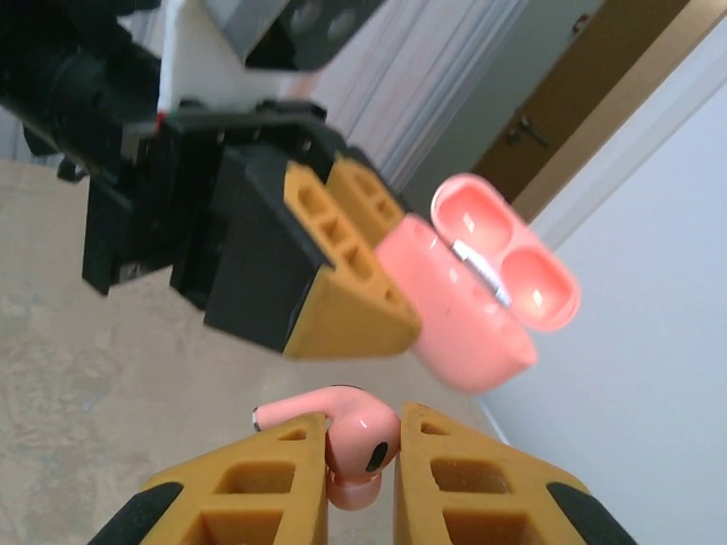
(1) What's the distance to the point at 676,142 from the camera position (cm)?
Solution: about 57.6 cm
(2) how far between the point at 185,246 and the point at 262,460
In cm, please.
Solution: about 10.0 cm
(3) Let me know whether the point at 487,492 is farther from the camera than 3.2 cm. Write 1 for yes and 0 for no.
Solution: 1
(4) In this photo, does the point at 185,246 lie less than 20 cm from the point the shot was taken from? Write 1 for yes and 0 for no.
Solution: 1
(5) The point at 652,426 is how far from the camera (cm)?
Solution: about 56.3 cm
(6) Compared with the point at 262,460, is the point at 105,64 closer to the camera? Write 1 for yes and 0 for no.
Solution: 0
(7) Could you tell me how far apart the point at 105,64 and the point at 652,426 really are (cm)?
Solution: about 67.2 cm
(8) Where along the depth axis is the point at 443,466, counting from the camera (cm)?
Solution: about 7.1 cm
